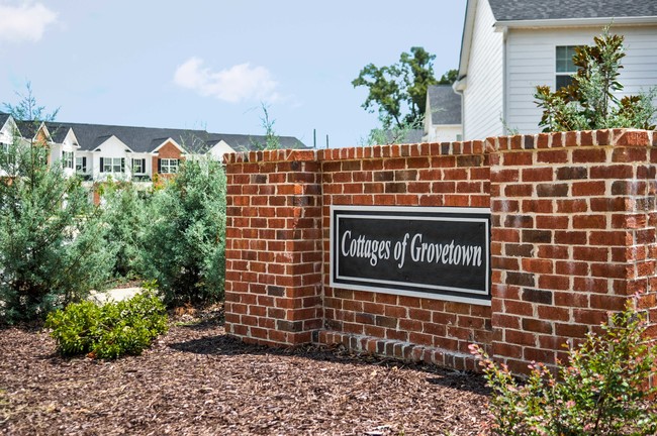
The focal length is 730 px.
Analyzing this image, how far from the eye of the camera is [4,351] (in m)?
7.05

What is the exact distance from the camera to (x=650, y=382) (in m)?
4.71

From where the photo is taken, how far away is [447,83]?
55.8m

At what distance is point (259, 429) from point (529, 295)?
79.6 inches

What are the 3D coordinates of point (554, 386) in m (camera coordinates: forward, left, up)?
(3.56, -1.11, -0.82)

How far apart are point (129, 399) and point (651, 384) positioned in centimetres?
349

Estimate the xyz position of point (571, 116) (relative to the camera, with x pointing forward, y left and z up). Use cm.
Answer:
(817, -273, 114)

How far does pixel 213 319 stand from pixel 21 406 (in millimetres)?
3489

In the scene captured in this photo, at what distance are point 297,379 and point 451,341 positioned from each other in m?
1.22

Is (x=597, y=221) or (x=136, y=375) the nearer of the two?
(x=597, y=221)

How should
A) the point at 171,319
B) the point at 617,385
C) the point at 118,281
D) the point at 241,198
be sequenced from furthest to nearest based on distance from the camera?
the point at 118,281 > the point at 171,319 > the point at 241,198 > the point at 617,385

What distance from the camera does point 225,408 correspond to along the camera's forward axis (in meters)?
4.64

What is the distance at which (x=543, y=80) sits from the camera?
1712 centimetres

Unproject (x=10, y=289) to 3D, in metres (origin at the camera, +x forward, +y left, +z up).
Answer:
(8.84, 3.86, -0.87)

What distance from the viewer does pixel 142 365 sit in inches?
236

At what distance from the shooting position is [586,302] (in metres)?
4.68

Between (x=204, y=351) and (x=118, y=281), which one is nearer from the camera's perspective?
(x=204, y=351)

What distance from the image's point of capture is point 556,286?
4.80 metres

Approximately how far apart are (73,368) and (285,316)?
183cm

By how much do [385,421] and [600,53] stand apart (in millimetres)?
6637

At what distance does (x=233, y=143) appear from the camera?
6506 cm

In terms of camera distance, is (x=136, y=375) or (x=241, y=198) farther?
(x=241, y=198)

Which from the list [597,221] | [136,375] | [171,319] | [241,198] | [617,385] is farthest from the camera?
[171,319]
